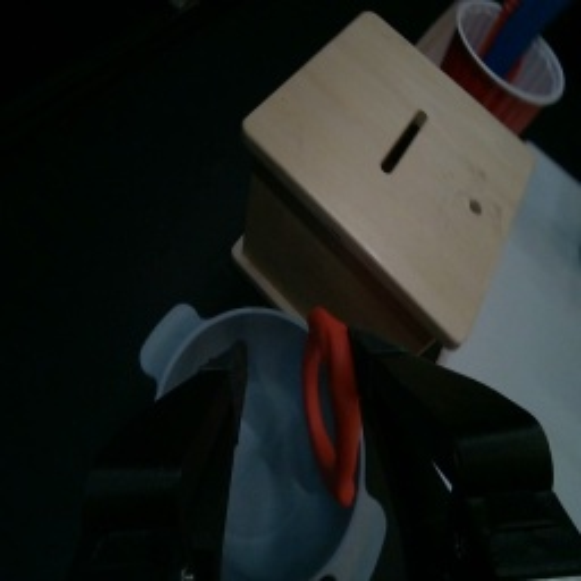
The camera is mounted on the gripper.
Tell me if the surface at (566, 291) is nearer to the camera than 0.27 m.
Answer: no
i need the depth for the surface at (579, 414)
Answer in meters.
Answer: 0.302
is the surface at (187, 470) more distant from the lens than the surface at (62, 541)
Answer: no
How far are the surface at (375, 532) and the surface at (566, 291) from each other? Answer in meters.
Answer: 0.277
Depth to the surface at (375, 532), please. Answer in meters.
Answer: 0.227
